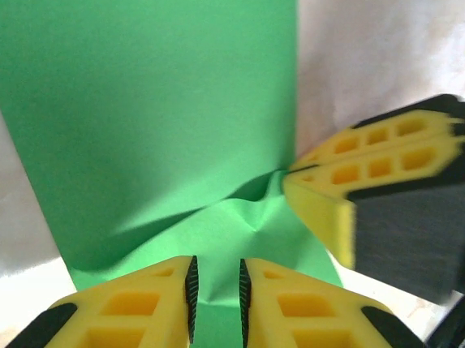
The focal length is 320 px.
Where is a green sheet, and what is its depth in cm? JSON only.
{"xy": [142, 74], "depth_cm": 9.5}
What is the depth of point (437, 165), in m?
0.09
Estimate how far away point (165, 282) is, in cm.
7.3
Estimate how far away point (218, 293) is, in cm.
13.2
